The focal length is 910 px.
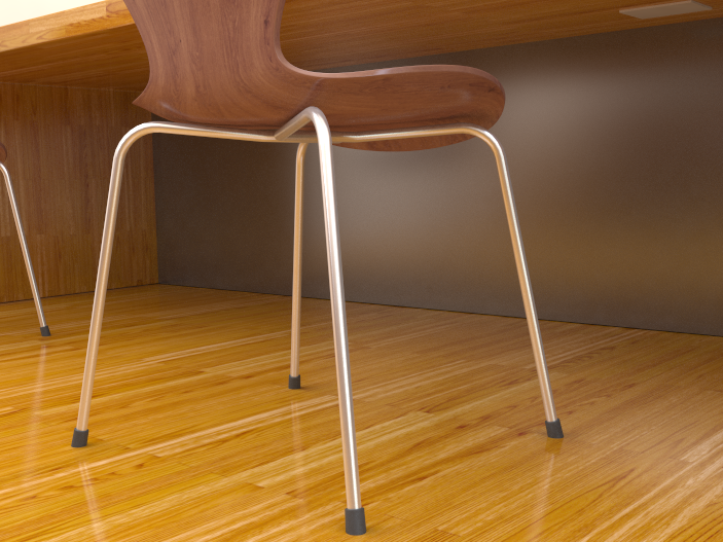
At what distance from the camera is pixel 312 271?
2.28m

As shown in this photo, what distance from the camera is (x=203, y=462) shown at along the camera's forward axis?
0.96 m

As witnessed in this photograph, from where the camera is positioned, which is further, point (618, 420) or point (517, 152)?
point (517, 152)

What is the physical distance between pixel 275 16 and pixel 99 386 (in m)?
0.72

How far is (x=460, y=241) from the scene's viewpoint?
6.55 feet

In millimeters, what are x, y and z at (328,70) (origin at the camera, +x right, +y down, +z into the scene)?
(-79, -478, 2185)

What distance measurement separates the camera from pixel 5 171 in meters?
1.75

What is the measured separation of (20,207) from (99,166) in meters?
0.27

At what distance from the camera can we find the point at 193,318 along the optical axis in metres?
1.98

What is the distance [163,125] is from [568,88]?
3.47 feet

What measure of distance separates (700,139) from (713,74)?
11cm

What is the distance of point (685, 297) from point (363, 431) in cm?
87

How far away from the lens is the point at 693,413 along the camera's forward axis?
114 centimetres

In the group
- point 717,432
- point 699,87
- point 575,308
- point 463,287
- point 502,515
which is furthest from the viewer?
point 463,287

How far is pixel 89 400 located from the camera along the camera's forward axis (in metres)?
1.02

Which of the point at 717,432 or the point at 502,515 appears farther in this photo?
the point at 717,432

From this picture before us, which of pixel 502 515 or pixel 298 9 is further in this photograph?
pixel 298 9

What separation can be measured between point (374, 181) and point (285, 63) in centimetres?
130

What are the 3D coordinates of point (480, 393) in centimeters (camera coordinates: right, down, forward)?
(16, 17, 126)

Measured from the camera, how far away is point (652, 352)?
1.54m

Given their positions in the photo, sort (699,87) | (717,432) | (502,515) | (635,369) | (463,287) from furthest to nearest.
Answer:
(463,287), (699,87), (635,369), (717,432), (502,515)

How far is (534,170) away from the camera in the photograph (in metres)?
1.87

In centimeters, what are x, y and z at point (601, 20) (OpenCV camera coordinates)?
(41, -43, 161)
